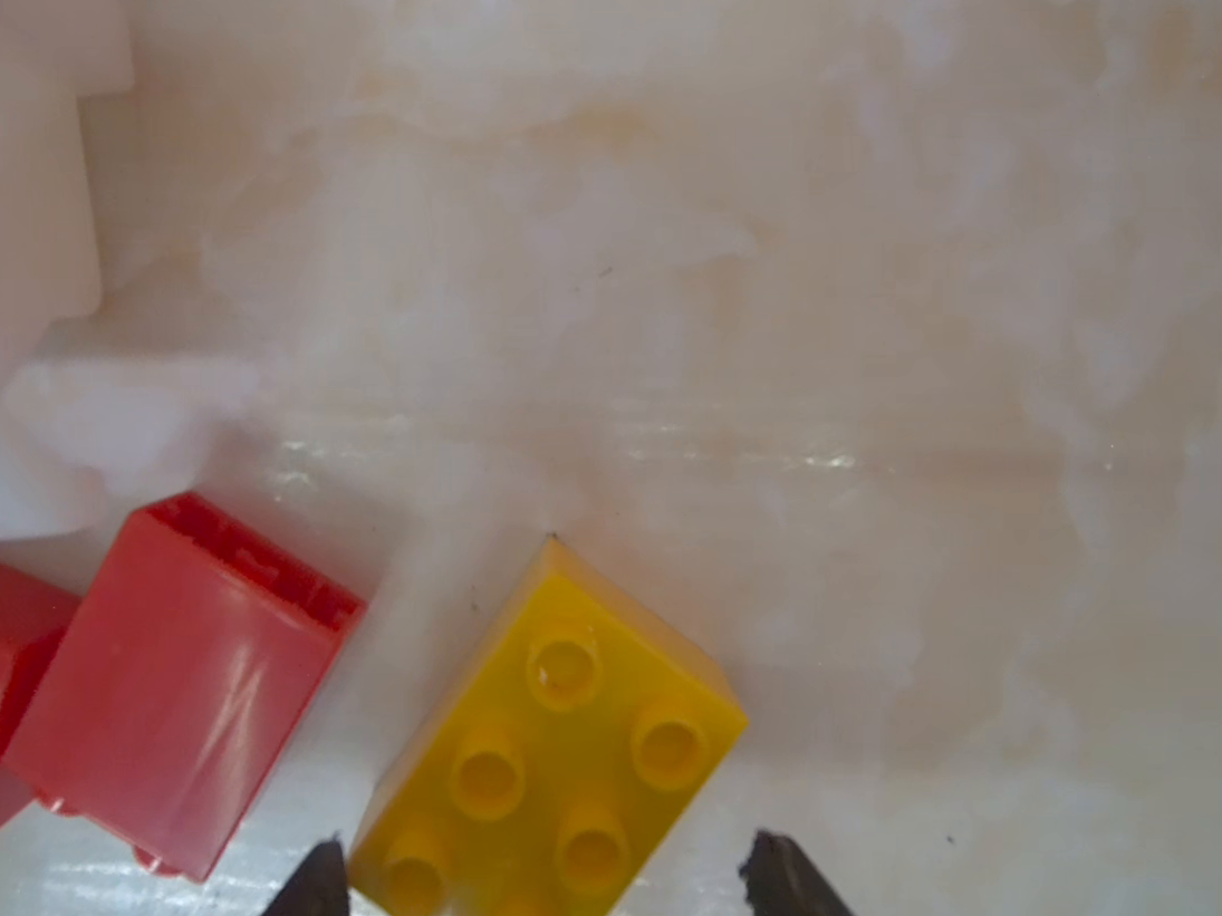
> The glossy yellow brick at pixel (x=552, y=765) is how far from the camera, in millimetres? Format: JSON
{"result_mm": 96}
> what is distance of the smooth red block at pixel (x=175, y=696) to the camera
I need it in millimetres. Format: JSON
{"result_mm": 98}
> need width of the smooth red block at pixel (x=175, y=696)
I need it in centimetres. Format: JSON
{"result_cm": 3.1}
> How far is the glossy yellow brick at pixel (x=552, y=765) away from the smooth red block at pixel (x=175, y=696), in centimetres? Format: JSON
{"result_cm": 5.0}
